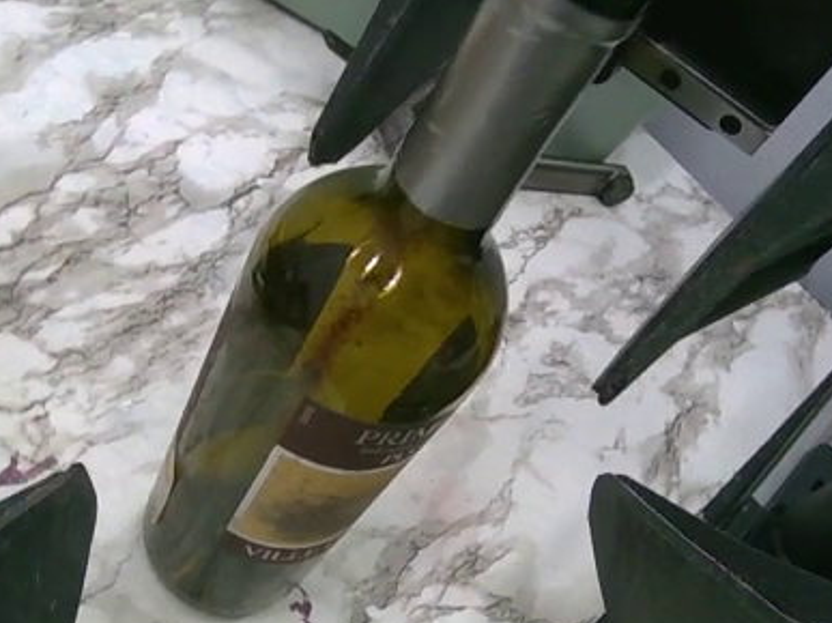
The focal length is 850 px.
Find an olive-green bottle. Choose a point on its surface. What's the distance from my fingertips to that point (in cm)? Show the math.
Where the fingertips would meet: pixel (340, 493), depth ≈ 14.9 cm
Olive-green bottle: pixel (360, 327), depth ≈ 20.4 cm
Forward = object depth - fingertip depth = 20.4 - 14.9 = 5.5 cm
Right of the fingertips ≈ 0.2 cm
Down from the fingertips ≈ -3.3 cm
Straight-line distance = sqrt(forward^2 + right^2 + down^2) = sqrt(5.5^2 + 0.2^2 + (-3.3)^2) = 6.4 cm
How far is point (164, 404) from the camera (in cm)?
39.8
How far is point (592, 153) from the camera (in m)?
0.616
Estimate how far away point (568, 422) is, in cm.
49.5
